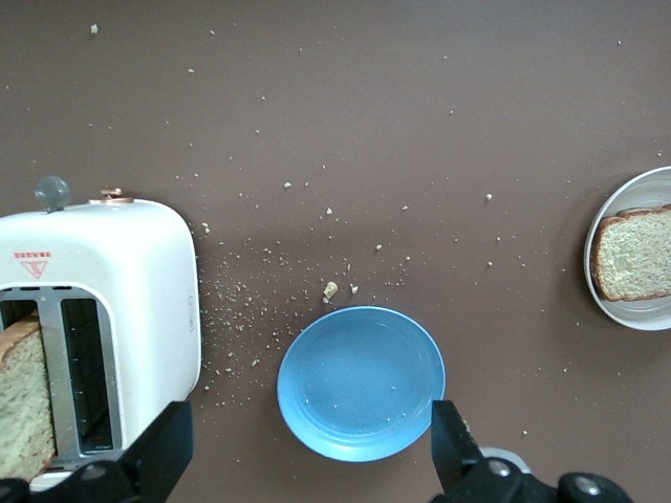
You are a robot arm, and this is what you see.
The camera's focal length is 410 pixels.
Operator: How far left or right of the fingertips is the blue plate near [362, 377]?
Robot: Right by 1.5 in.
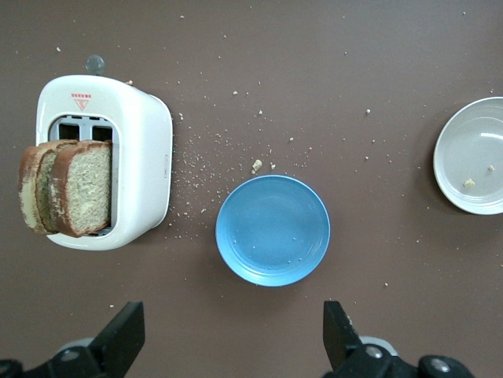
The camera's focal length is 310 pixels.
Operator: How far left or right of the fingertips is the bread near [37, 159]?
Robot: Left by 8.4 in.
